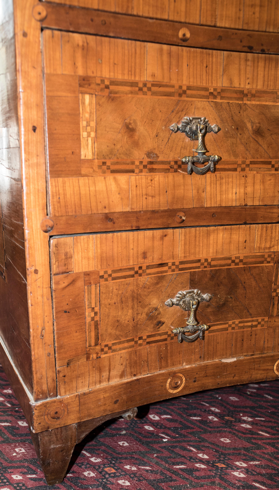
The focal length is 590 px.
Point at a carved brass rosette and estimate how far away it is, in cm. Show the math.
Pixel: (199, 134)
Edges: (192, 117), (204, 173)
Size in pixels = sqrt((204 - 192)**2 + (173 - 117)**2) = 57 px
Physical size ~ 8.1 cm
Distance = focal length * physical size / size in pixels = 590 * 8.1 / 57 = 83.8 cm
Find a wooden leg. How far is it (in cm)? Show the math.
Pixel: (65, 444)
Edges: (40, 462), (136, 408)
Size in pixels = sqrt((136 - 40)**2 + (462 - 408)**2) = 110 px
Physical size ~ 15.8 cm
Distance = focal length * physical size / size in pixels = 590 * 15.8 / 110 = 84.7 cm
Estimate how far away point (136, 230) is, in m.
0.842
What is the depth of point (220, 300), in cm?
91.6
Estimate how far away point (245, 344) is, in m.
0.946
